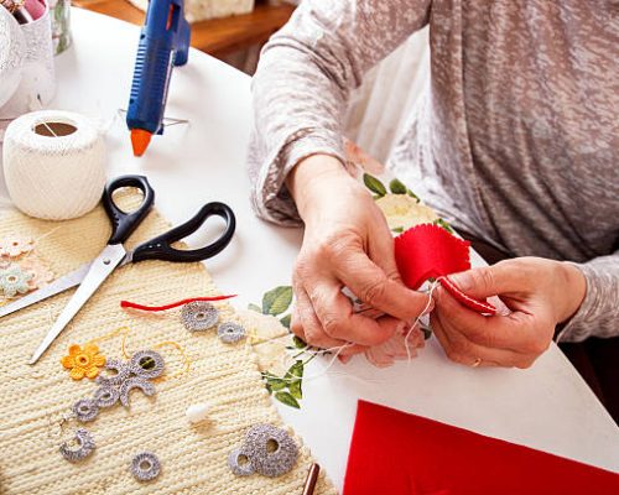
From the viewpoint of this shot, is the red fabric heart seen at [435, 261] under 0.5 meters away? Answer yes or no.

No.

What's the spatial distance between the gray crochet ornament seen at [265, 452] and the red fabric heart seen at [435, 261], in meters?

0.206 meters.

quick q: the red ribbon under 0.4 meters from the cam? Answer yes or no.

No.

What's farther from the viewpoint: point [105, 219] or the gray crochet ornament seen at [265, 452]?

Point [105, 219].

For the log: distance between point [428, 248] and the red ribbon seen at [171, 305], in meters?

0.212 meters.

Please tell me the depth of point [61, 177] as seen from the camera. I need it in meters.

0.822 meters.

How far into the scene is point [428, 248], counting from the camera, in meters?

0.823 meters.

